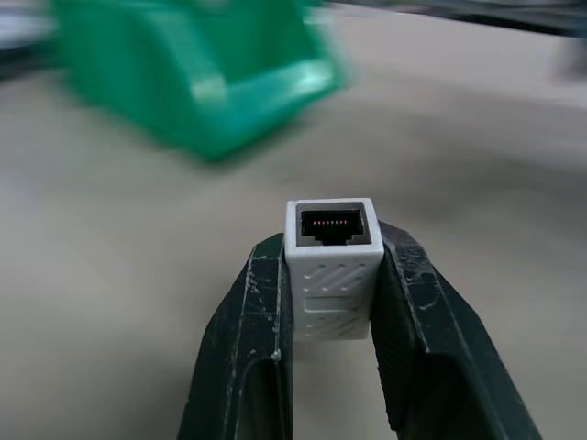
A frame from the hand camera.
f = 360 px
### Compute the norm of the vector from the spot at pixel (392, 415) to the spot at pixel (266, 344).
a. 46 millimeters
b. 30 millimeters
b

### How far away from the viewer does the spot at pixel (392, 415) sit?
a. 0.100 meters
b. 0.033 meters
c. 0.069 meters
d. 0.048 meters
c

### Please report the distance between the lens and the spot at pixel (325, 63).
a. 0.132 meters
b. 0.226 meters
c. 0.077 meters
b

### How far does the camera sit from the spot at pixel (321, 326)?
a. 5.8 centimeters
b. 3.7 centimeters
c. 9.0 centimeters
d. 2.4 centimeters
c

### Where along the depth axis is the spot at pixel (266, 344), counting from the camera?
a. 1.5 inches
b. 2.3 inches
b

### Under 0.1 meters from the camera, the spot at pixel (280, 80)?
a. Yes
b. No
b

